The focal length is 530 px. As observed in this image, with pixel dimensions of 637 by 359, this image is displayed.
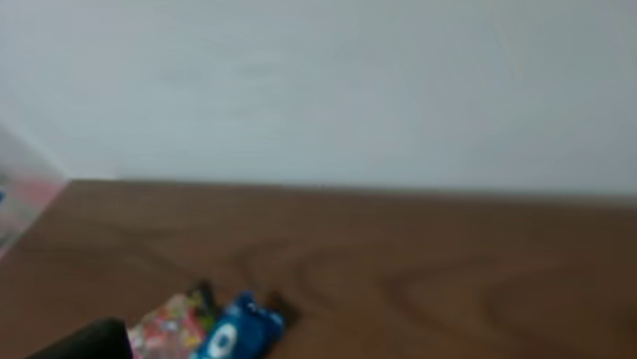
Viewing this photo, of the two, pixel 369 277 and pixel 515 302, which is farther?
pixel 369 277

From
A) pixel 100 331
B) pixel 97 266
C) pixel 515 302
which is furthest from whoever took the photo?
pixel 97 266

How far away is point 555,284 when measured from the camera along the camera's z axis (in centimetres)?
38.5

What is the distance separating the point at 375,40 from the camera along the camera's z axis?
0.443 m

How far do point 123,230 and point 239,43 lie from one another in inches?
14.51

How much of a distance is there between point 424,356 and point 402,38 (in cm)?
25.2

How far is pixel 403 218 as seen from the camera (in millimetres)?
515

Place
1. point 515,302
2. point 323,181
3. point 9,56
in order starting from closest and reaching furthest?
point 515,302 → point 323,181 → point 9,56

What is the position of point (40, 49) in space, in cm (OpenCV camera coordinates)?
(-38.1, -18.0, 77.6)

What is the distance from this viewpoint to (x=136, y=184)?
33.91 inches

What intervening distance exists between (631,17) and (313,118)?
32.5 centimetres

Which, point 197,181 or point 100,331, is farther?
point 197,181

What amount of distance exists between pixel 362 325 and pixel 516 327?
13.2 cm

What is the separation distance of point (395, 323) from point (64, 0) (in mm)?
529

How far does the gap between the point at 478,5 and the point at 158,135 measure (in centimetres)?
53.3

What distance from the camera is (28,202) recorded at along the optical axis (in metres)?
1.124

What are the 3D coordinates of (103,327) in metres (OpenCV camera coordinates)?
(-0.036, 0.025, 0.095)

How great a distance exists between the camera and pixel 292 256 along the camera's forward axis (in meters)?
0.559

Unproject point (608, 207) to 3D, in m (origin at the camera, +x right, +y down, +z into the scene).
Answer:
(0.235, 0.023, 0.407)

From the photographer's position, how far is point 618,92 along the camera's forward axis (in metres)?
0.358

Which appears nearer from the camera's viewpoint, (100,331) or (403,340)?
(100,331)

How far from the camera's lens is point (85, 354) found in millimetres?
88

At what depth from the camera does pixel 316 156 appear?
24.05 inches
